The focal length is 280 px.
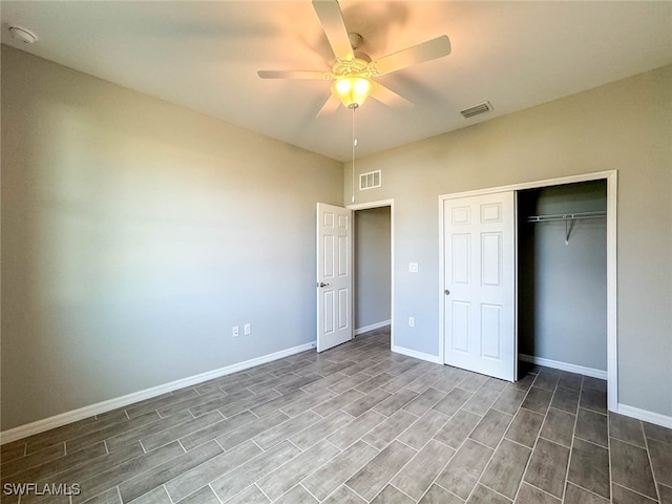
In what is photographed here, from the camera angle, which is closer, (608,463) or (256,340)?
(608,463)

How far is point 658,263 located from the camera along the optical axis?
7.43 feet

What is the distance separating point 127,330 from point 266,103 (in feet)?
8.40

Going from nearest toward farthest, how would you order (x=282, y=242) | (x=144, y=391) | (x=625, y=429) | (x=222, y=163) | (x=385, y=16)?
(x=385, y=16) < (x=625, y=429) < (x=144, y=391) < (x=222, y=163) < (x=282, y=242)

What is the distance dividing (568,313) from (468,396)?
174cm

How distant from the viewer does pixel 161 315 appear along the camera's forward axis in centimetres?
277

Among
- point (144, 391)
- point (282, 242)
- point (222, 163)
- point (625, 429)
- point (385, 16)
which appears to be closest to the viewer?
point (385, 16)

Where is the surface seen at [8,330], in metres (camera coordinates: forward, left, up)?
(2.06, 2.44, -0.58)

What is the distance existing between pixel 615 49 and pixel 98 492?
4586mm

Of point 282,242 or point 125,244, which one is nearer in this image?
point 125,244

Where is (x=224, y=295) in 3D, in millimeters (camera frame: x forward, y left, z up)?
(3211, 1300, -507)

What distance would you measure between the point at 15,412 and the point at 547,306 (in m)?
5.29

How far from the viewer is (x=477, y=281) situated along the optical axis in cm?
325

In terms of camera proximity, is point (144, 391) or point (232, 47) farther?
point (144, 391)

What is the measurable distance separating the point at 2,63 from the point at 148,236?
154cm

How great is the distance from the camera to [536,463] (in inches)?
72.9

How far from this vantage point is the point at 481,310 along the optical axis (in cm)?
322

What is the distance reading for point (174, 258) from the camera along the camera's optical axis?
2855 mm

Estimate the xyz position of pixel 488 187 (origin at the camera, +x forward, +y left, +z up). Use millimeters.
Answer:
(3162, -1749, 739)

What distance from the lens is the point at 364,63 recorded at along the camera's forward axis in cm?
180

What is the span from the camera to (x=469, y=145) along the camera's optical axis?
3305 millimetres

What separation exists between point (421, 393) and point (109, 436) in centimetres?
270

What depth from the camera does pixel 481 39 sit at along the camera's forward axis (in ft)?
6.42
